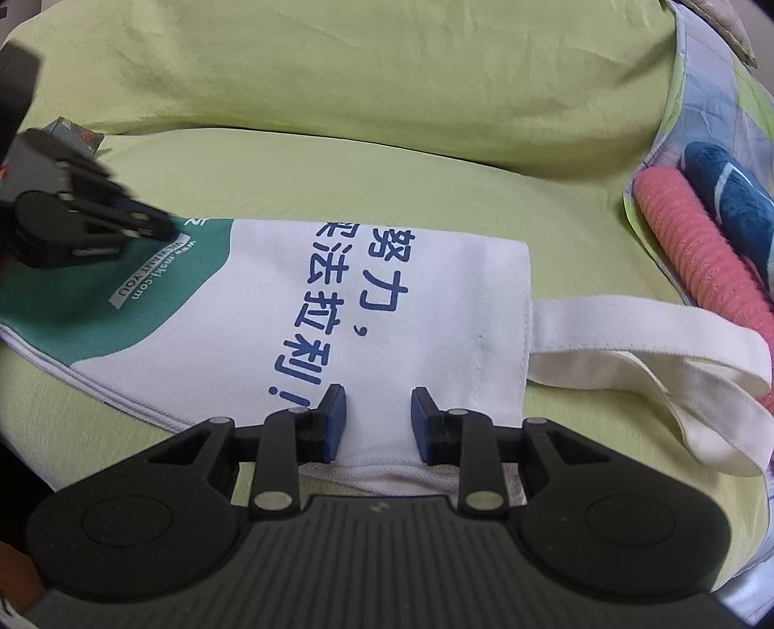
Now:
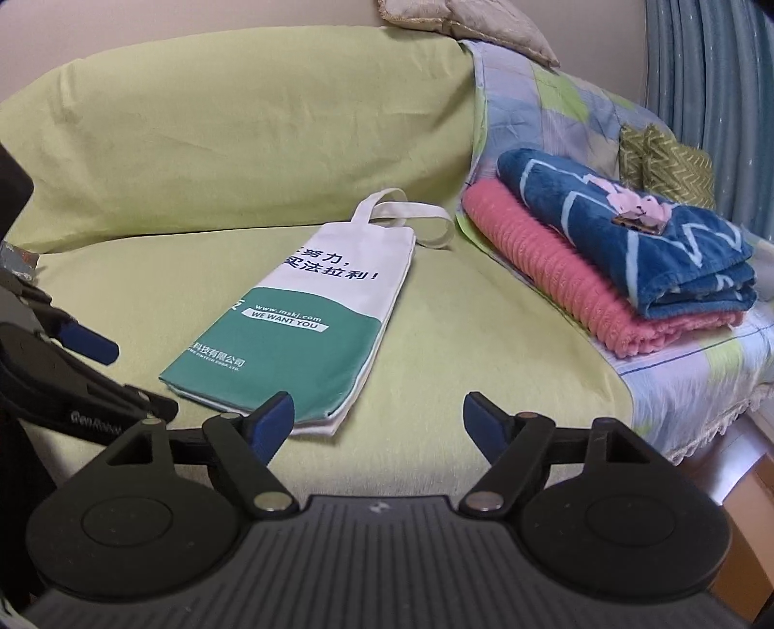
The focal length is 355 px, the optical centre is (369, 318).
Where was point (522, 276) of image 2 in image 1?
[694, 306]
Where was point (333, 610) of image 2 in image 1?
on the gripper
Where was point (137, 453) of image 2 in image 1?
on the gripper
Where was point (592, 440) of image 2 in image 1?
on the gripper
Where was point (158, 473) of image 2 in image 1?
on the gripper
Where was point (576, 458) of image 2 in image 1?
on the gripper
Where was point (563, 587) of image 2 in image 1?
on the gripper
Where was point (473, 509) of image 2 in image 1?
on the gripper
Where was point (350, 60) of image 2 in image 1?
out of view
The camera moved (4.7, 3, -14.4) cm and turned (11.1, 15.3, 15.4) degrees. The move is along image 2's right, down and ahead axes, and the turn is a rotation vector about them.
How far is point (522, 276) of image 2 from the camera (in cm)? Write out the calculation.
Match in image 1: (694, 306)
Lens distortion: too large to triangulate
Depth ≈ 51.8 cm
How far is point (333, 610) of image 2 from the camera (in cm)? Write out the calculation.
Match in image 1: it moves with the camera, so can't triangulate
Depth ≈ 3.5 cm
